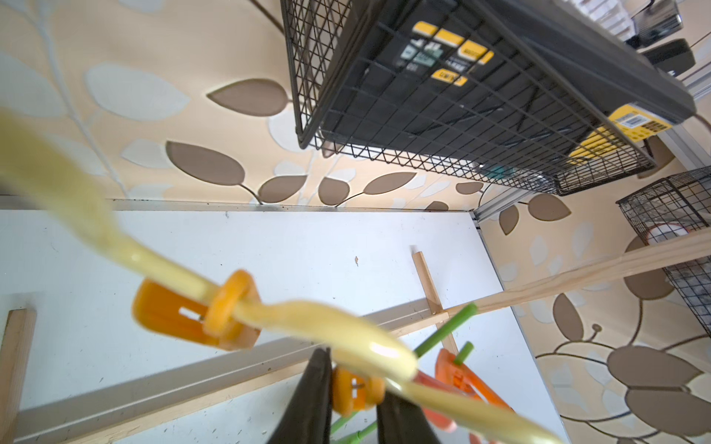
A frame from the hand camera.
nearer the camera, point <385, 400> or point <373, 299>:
point <385, 400>
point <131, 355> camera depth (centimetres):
30.2
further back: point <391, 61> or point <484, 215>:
point <484, 215>
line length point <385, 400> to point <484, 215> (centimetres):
84.0
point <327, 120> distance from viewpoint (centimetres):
12.4
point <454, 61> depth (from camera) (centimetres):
9.9
